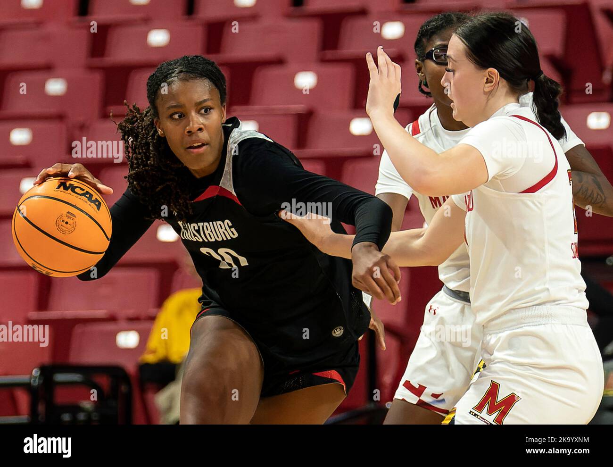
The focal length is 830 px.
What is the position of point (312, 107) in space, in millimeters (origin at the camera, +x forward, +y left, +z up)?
(5562, -43, 846)

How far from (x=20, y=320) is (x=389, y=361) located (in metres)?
2.25

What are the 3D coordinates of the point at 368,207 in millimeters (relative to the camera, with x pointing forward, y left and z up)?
(2111, -157, 67)

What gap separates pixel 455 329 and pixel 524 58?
0.99 m

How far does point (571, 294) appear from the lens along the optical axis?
1.93 meters

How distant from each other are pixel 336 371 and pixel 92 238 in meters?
0.89

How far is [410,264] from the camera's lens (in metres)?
2.41

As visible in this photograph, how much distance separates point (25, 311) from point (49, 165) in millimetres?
1191

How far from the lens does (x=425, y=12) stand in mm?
5734

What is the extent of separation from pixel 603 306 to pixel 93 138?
3551mm

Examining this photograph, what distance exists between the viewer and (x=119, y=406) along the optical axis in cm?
414

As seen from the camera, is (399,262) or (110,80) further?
(110,80)

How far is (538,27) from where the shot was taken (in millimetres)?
5367

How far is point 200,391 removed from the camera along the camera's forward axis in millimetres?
2346

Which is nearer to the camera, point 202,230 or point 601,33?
point 202,230

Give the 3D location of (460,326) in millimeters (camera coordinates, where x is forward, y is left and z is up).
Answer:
(2721, -505, -304)

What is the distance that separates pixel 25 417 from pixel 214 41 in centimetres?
326

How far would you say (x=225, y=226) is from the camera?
2.56 meters

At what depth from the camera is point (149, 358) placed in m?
4.34

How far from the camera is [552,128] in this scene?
88.0 inches

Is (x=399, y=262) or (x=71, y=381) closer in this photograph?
(x=399, y=262)
